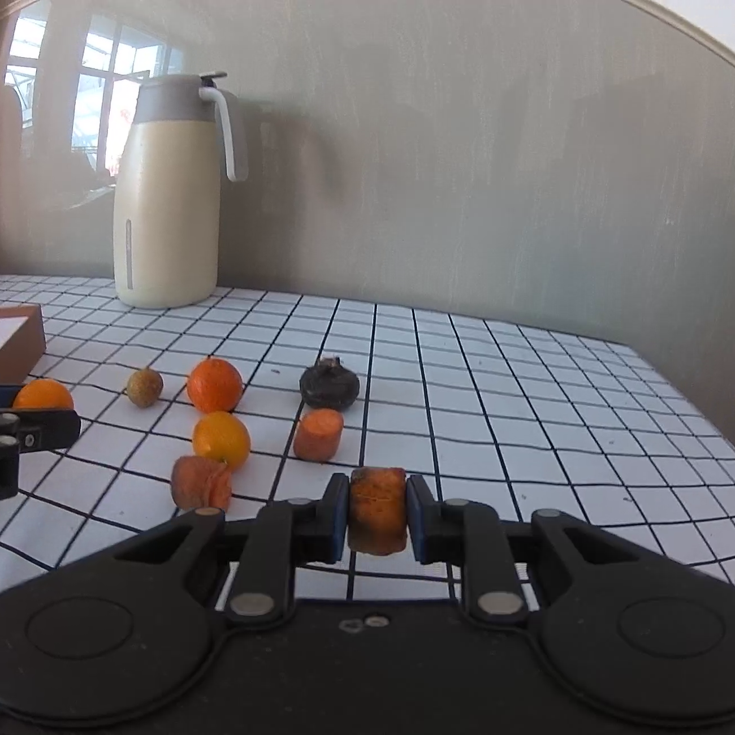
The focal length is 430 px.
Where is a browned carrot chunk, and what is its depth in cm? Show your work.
Location: (317, 440)
Edges: (312, 461), (324, 408)
Size in the image = √((324 − 312)² + (461 − 408)²) = 54 px
Physical size ≈ 3.3 cm
Distance = focal length × physical size / size in the image = 430 × 3.3 / 54 = 26.3 cm
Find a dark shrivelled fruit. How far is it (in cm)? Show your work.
Location: (326, 384)
Edges: (310, 367), (349, 407)
Size in the image = √((349 − 310)² + (407 − 367)²) = 56 px
Physical size ≈ 4.1 cm
Distance = focal length × physical size / size in the image = 430 × 4.1 / 56 = 31.5 cm
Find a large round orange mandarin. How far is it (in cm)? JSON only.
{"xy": [213, 384], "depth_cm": 27.2}
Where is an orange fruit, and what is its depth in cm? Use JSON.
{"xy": [219, 435], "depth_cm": 22.1}
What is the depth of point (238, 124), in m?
0.375
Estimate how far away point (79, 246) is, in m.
0.541
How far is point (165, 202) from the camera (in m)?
0.389
